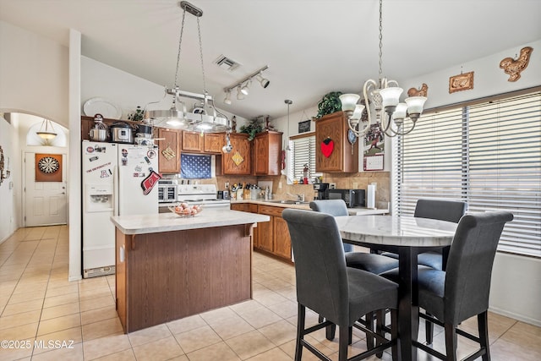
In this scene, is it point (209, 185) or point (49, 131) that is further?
point (49, 131)

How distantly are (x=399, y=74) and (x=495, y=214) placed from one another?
230cm

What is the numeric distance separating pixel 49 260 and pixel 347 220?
4.68 m

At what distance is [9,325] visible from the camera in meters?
2.50

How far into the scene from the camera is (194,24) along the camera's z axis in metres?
3.21

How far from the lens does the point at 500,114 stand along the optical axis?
2.80 metres

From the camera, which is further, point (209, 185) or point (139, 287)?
point (209, 185)

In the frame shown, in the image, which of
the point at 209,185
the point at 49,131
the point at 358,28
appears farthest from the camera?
the point at 49,131

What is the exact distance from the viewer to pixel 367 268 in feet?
7.29

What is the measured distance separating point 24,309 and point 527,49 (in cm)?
521

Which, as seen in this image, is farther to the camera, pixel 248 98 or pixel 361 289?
pixel 248 98

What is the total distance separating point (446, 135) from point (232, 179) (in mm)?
3885

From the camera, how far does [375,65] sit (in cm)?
329

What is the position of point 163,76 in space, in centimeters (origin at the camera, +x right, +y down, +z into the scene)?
(-174, -169, 472)

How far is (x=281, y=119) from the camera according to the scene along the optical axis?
219 inches

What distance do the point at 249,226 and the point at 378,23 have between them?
2251 mm

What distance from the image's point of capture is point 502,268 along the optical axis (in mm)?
2711

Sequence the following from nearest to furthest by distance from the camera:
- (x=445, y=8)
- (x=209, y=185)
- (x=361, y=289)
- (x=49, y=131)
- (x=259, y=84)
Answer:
(x=361, y=289) < (x=445, y=8) < (x=259, y=84) < (x=209, y=185) < (x=49, y=131)

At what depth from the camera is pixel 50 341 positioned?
7.39 ft

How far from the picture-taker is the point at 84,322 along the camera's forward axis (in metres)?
2.56

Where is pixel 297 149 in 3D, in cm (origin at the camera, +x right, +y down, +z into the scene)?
(49, -58, 537)

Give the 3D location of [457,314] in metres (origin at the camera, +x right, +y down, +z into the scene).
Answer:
(1.02, 0.73, 1.58)

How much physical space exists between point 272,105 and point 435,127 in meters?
2.65
